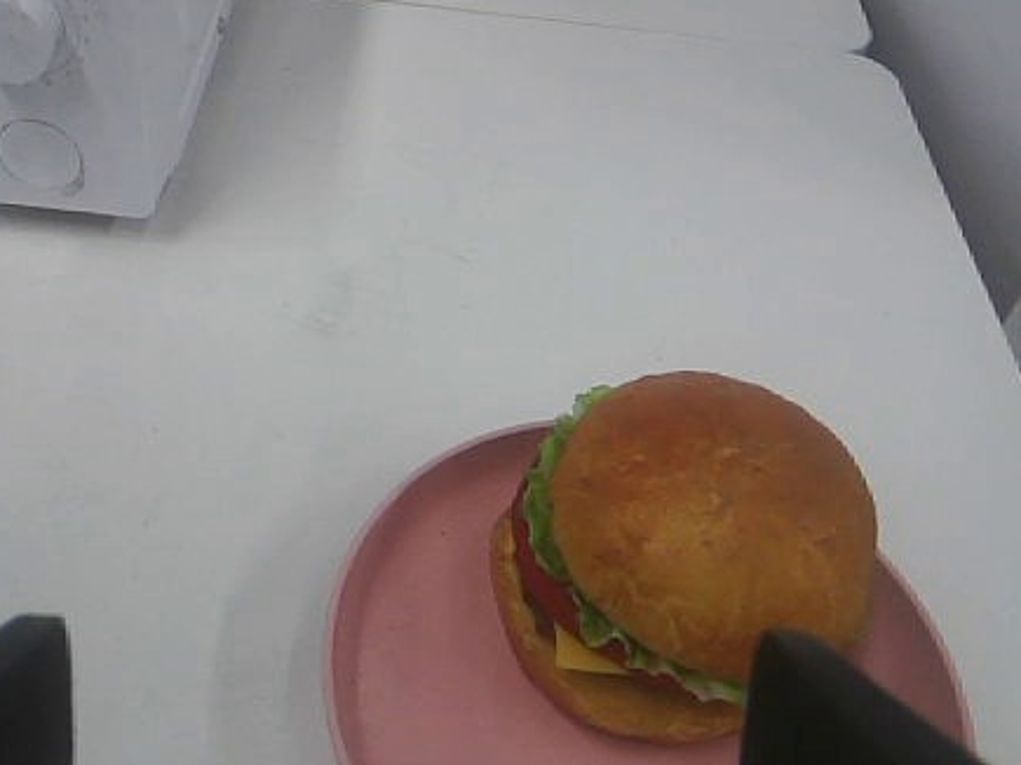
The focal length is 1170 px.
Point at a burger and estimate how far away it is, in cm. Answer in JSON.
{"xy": [691, 515], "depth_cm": 32.8}
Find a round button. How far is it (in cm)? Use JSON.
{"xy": [38, 156], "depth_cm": 49.6}
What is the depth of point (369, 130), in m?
0.596
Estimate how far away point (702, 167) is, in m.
0.596
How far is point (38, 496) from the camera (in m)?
0.430
